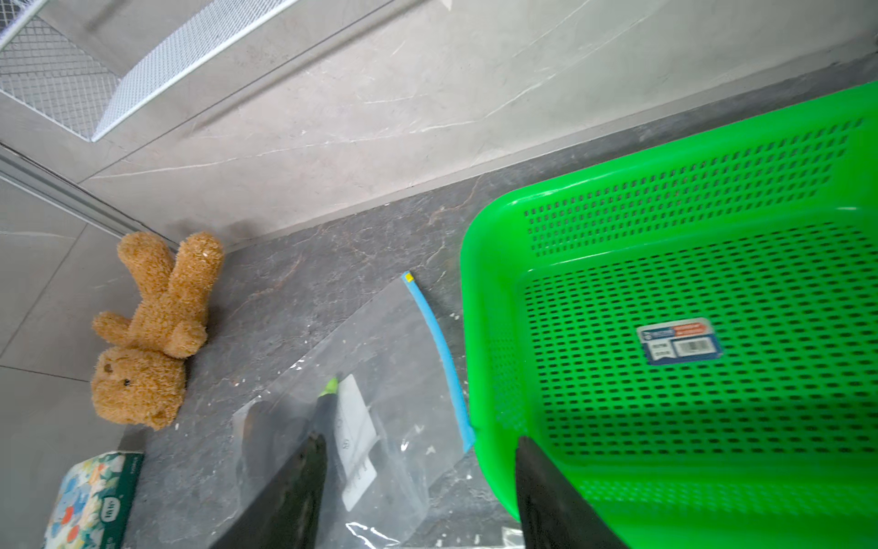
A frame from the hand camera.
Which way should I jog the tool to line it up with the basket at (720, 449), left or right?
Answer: For the basket at (720, 449), it's right.
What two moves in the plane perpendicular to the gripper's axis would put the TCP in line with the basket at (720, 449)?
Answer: It's 8.9 inches to the right and 5.0 inches down in the gripper's frame.
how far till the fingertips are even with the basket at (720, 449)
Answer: 3.7 inches.
